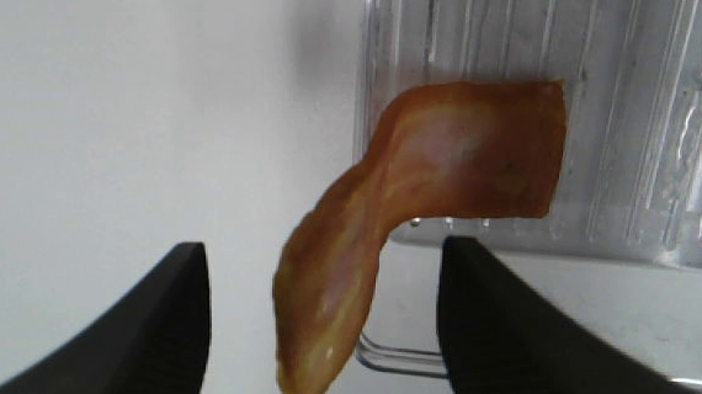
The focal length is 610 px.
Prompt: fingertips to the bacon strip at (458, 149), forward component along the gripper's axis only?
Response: 6.4 cm

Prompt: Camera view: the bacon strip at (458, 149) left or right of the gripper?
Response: Right

